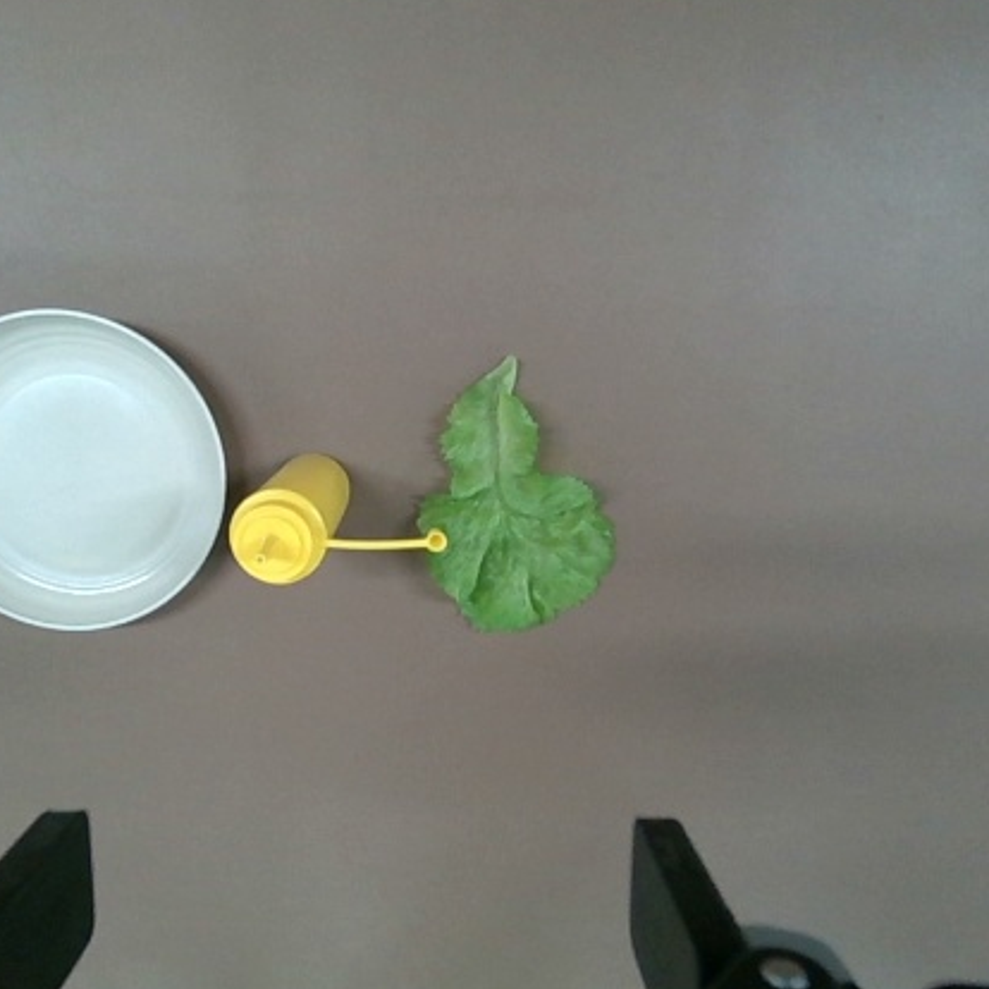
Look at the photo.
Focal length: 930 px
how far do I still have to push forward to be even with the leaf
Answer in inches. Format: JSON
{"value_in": 16.6}
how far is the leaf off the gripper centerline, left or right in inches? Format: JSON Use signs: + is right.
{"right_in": 3.0}
